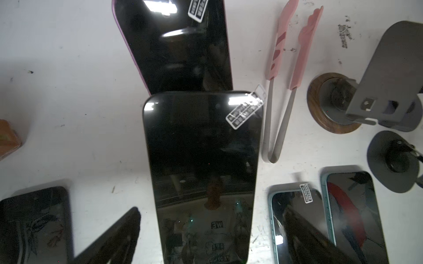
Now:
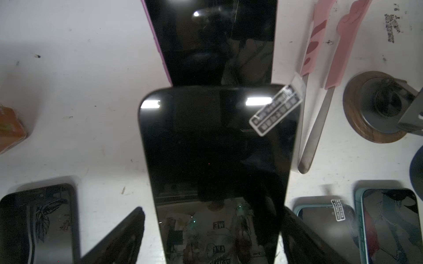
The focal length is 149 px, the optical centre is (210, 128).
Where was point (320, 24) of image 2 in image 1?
[281, 35]
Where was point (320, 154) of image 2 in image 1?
[290, 146]
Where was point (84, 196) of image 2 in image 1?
[75, 197]
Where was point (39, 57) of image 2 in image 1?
[32, 72]
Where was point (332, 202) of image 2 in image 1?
[301, 187]
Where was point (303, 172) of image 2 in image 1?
[274, 162]
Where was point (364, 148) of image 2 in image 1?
[327, 139]
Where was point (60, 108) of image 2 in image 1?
[52, 118]
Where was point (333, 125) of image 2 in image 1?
[299, 121]
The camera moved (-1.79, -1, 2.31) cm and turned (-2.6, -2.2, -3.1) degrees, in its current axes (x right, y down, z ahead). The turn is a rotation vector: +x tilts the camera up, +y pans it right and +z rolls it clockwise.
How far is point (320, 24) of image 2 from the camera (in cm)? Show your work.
In image 1: (281, 35)
Lens distortion: small, but non-square pixels can throw off triangulation
Estimated depth ≈ 19.0 cm
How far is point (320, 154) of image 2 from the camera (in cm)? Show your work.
In image 1: (290, 146)
Lens distortion: small
With the camera's turn undone = (290, 146) rotated by (2.6, 2.2, 3.1) degrees = (296, 144)
Disparity in x = 296 - 320 = -24 px
Pixels from centre = 296 - 210 = 86 px
Depth = (focal length * move right - pixels from centre * move ahead) / disparity = (149 * (-1.79) - 86 * 2.31) / (-24) = (-266.71 - 198.66) / (-24) = -465.37 / (-24) = 19.4 cm
